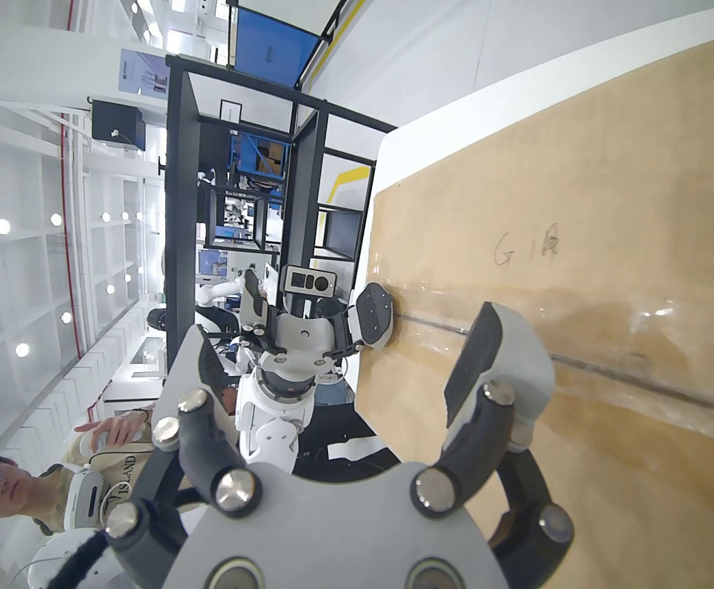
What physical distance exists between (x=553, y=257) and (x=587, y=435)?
75 mm

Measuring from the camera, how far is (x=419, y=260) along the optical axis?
0.21 meters

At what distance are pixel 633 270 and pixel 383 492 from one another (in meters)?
0.12

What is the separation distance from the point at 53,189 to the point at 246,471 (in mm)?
5531

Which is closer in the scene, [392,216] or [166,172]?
[392,216]

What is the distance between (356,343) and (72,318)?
5599 mm

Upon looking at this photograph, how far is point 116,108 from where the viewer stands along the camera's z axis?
2381 millimetres

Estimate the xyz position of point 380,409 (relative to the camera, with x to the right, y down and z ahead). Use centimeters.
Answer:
(3.0, 10.2, 24.0)

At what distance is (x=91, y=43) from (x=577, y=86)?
377.2cm

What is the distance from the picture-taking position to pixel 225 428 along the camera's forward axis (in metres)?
0.08

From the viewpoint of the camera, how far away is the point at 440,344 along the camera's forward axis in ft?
0.59

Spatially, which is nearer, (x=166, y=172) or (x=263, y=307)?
(x=263, y=307)

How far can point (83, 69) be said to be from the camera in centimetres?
214.9

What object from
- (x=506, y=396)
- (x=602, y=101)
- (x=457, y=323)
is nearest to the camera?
(x=506, y=396)

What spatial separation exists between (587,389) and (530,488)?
0.199 feet

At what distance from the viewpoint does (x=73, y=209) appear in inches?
139.95

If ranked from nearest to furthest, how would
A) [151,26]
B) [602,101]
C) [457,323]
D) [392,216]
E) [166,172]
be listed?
[602,101] → [457,323] → [392,216] → [166,172] → [151,26]

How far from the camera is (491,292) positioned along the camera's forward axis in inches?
5.81

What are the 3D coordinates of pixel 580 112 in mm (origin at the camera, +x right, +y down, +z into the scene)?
(107, -84, 110)

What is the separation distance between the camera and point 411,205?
22.0 cm

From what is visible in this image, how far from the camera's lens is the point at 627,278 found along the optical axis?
9.2 cm

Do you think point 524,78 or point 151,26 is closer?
point 524,78

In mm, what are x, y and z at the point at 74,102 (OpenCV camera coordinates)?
(-2611, -1872, 2292)
